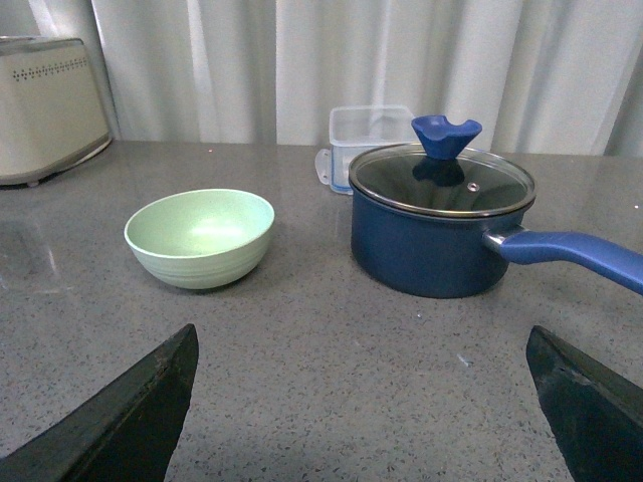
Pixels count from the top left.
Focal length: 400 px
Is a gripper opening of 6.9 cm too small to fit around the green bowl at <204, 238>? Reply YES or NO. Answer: YES
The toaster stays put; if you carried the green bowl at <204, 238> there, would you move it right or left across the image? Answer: left
